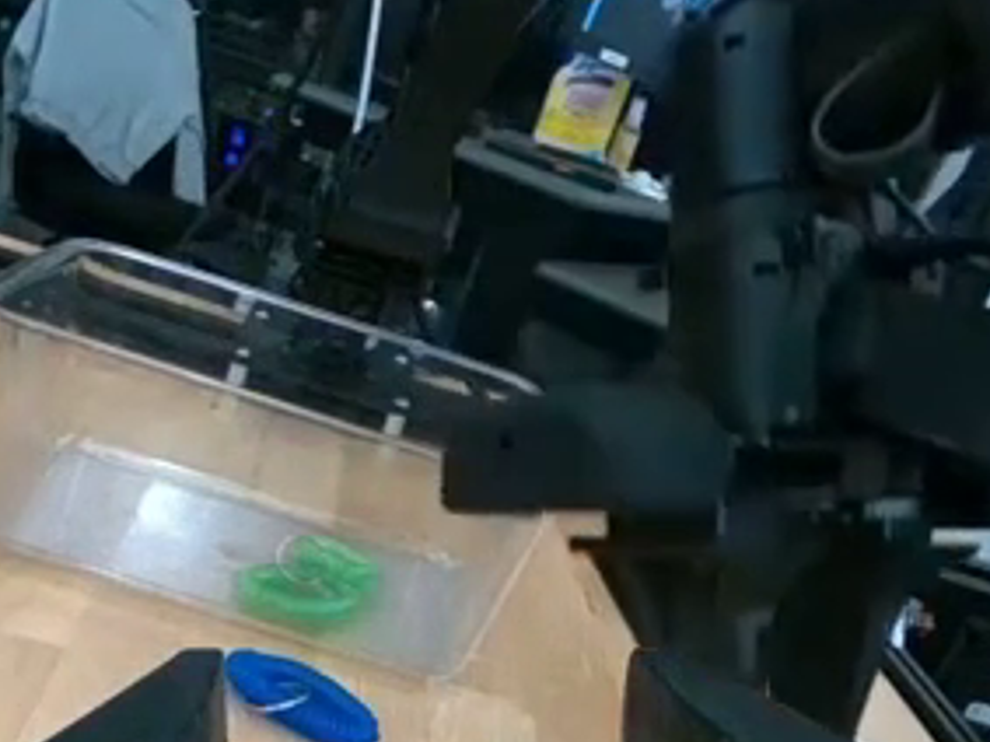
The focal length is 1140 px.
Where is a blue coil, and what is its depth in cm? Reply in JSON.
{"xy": [288, 687], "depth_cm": 41.9}
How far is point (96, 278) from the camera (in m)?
0.538
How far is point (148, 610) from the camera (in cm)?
45.2
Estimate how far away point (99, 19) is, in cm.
279.6
